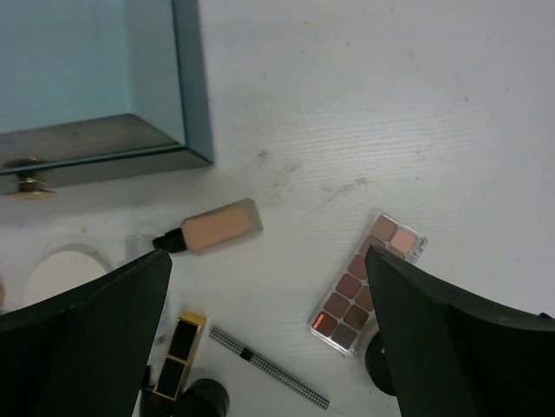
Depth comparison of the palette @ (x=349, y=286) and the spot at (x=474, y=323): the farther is the palette @ (x=349, y=286).
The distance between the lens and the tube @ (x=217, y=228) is 30.7 cm.
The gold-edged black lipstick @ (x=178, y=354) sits 31.4 cm from the camera.
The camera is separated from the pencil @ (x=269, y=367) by 32.7 cm.
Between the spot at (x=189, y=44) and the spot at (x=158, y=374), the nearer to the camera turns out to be the spot at (x=189, y=44).
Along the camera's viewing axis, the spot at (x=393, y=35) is 33.2 cm out.
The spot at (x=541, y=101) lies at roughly 31.9 cm from the camera.
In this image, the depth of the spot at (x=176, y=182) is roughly 34.3 cm.
